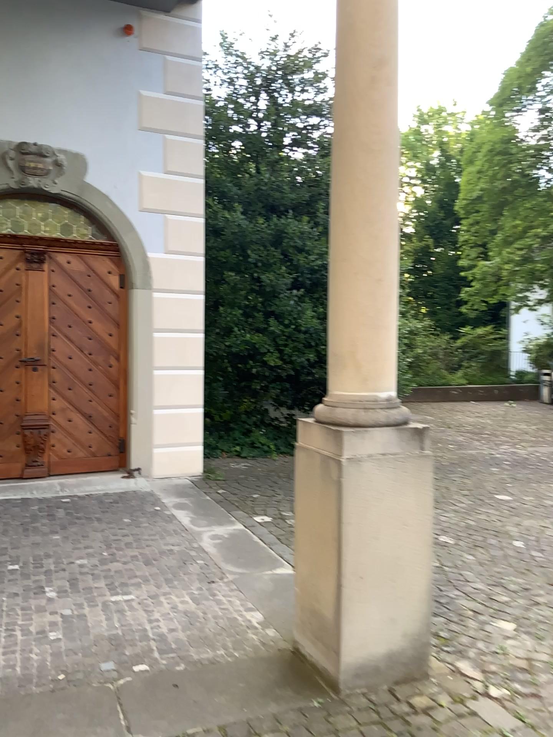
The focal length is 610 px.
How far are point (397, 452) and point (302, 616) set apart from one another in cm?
110

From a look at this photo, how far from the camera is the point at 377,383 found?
7.70 ft

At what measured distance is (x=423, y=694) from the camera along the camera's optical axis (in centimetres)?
230

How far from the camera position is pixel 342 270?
237 cm

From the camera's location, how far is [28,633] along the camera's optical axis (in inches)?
107

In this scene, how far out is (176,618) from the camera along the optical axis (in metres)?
2.91

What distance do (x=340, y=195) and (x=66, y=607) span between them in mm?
2327

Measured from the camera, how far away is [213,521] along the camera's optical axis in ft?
14.9

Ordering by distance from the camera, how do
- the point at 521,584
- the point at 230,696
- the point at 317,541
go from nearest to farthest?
the point at 230,696, the point at 317,541, the point at 521,584

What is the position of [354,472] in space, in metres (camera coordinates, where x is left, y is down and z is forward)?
(-0.29, 0.42, 2.29)

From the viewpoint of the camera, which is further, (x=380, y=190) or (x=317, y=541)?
(x=317, y=541)

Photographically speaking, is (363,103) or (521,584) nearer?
(363,103)

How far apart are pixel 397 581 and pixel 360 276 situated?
3.76 ft

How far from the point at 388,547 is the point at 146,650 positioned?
3.81ft

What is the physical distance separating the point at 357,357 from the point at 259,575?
174 centimetres

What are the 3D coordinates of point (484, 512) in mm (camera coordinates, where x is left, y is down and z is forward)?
(-1643, 1198, 4824)

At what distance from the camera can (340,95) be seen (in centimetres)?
248

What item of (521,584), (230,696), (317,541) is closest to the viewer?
(230,696)

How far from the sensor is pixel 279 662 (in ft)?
8.30

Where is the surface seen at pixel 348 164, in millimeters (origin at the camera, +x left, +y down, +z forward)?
(-290, -777, 2422)

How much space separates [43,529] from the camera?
417 cm

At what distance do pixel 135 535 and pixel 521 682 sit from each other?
2.55 m
